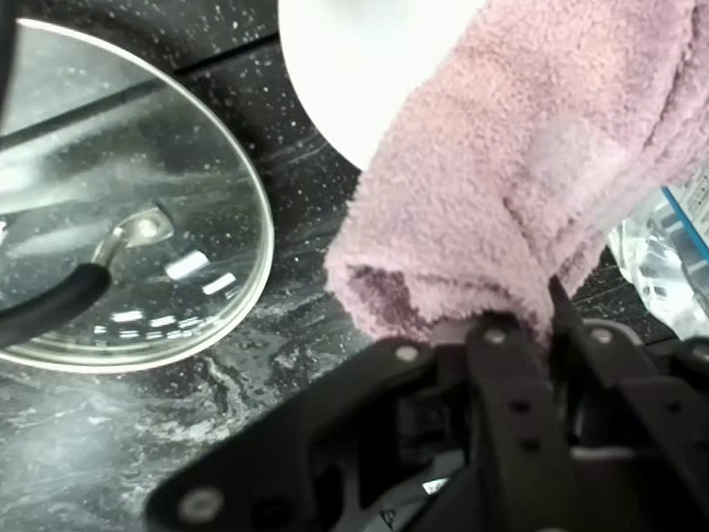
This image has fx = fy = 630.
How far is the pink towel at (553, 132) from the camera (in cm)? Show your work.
Actual size ≈ 6.2 cm
Opposite edges: (458, 42), (632, 206)
Size in pixels = √((632 − 458)² + (206 − 42)²) = 239 px
Distance = focal length × actual size ÷ size in pixels = 630 × 6.2 ÷ 239 = 16.3 cm
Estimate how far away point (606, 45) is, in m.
0.158
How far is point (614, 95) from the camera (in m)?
0.157
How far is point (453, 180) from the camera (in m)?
0.144
